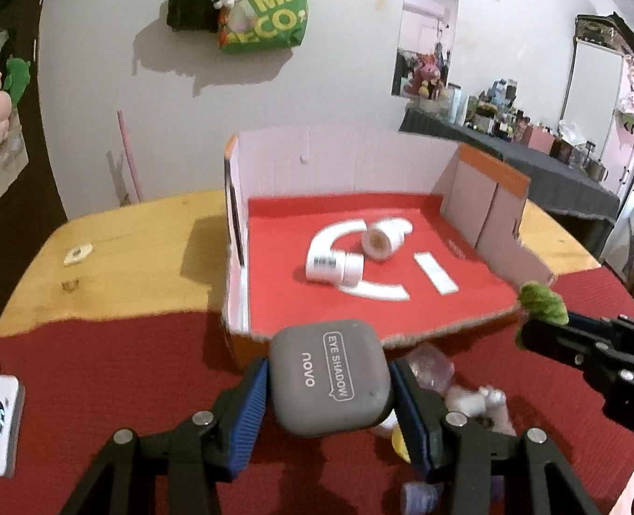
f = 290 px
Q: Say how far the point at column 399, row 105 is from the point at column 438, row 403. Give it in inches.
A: 56.9
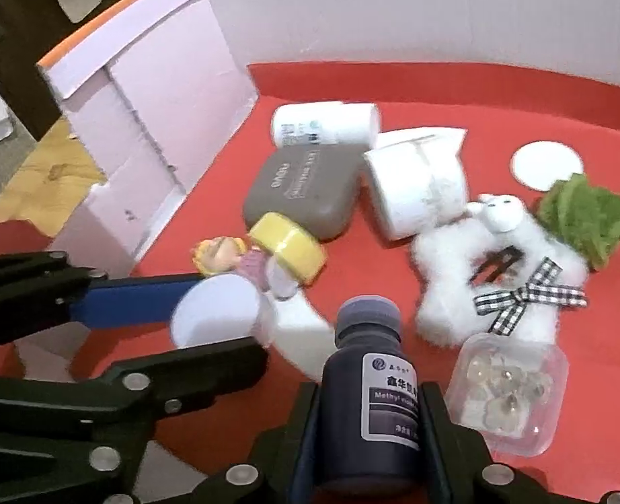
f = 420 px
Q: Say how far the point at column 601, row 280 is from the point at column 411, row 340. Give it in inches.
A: 2.9
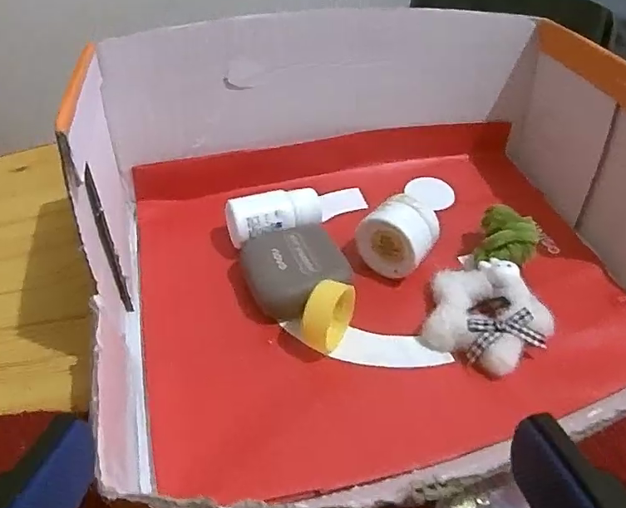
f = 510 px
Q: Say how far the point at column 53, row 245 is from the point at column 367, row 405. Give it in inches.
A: 8.4
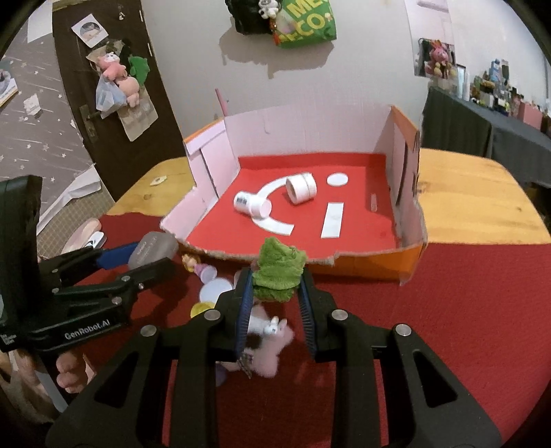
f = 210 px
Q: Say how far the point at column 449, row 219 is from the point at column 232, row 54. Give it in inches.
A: 56.3
